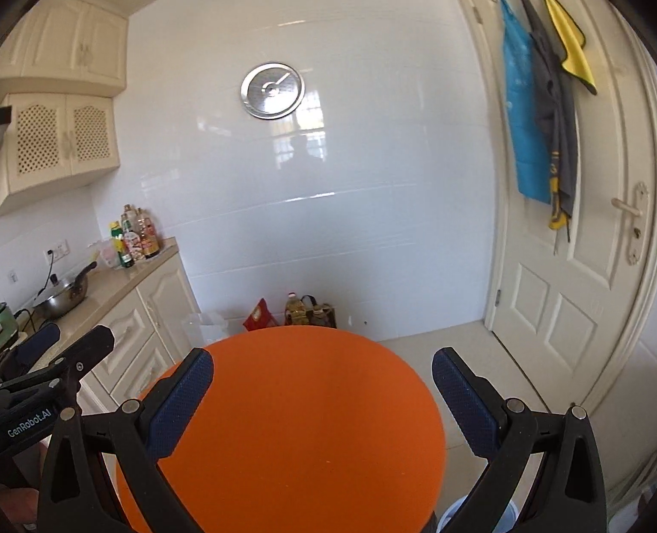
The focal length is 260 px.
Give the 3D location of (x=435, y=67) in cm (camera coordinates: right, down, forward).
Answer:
(54.7, -100.2, 96.7)

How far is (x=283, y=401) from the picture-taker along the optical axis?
1.358ft

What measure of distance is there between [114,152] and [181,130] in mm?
461

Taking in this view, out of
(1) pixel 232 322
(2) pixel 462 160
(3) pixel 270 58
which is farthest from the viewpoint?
(1) pixel 232 322

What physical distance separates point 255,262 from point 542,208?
4.683ft

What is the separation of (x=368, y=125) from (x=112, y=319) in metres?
1.363

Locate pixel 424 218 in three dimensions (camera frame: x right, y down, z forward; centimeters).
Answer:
(49.1, -24.9, 128.0)

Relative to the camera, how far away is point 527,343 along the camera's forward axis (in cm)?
105.5

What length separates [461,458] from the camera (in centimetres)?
77.9

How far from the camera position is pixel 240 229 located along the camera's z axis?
1267 millimetres

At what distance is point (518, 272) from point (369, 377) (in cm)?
116.1

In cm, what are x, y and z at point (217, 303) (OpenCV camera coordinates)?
(-63.8, 21.2, 142.2)

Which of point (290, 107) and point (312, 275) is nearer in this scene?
point (290, 107)

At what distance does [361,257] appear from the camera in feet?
4.437

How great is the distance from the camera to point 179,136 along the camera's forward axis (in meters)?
1.059

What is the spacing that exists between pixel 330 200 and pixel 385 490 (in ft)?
3.815

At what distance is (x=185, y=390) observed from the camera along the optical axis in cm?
8.1

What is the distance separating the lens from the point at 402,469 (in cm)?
26.6

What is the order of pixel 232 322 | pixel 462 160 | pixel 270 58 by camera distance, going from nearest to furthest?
pixel 270 58 < pixel 462 160 < pixel 232 322

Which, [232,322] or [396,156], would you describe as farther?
[232,322]

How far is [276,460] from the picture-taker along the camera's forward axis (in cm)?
30.3

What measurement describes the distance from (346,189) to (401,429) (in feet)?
3.522

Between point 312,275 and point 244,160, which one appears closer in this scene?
point 244,160
